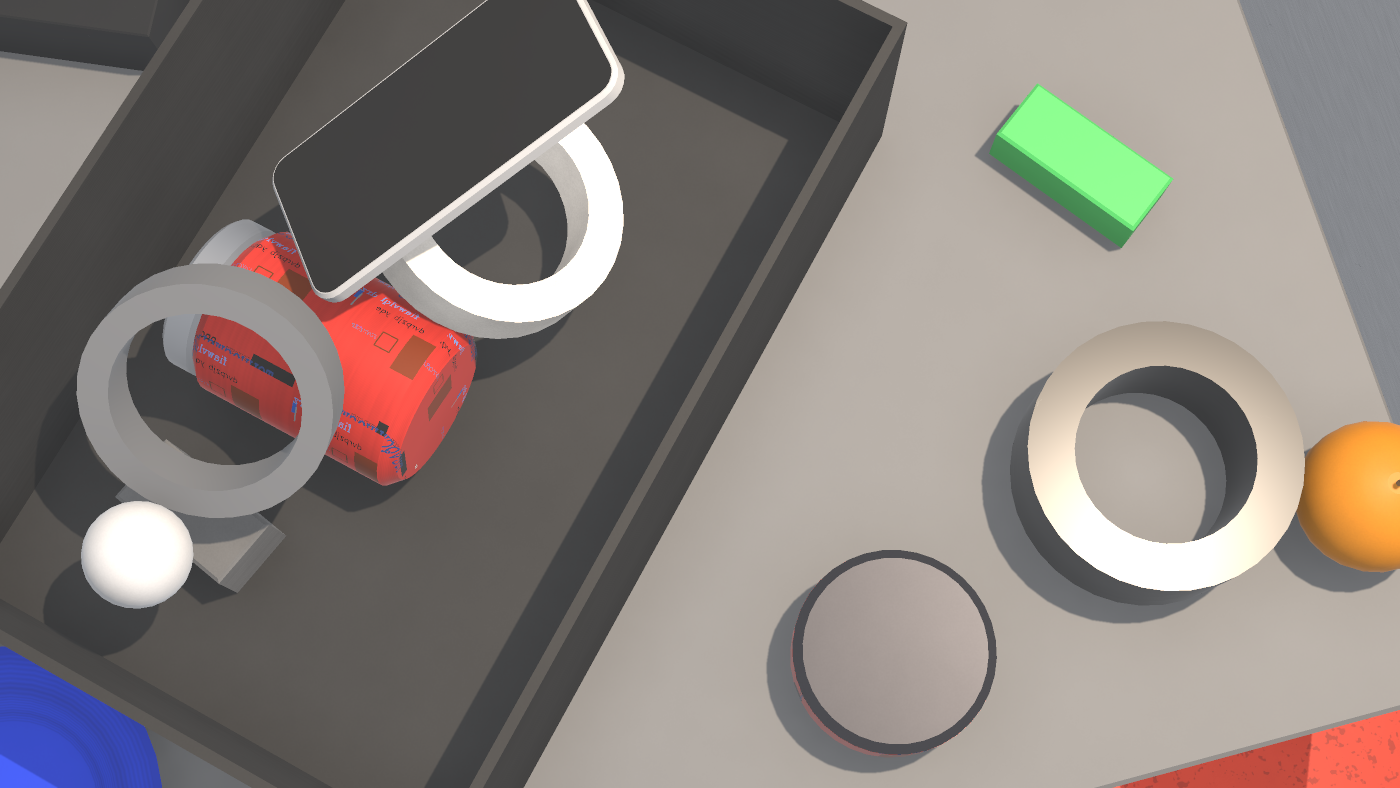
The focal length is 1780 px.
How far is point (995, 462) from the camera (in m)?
0.793
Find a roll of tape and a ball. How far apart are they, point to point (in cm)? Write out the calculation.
Roll of tape: at (169, 465), depth ≈ 72.3 cm
Ball: at (137, 554), depth ≈ 69.4 cm
Difference in the image plane ≈ 3.4 cm
Depth difference = 72.3 - 69.4 = 2.9 cm
Distance = √(difference in the image plane² + depth difference²) = √(3.4² + 2.9²) = 4.5 cm
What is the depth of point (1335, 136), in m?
1.040
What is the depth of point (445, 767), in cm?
76.2
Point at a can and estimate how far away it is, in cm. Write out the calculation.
Pixel: (893, 653)
Edges: (790, 653), (996, 653)
Size in pixels = 996 - 790 = 206 px
Real size ≈ 8.5 cm
Depth = focal length · real size / size in pixels = 1780 · 8.5 / 206 = 73.4 cm
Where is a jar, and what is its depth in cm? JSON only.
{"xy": [373, 344], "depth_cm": 72.8}
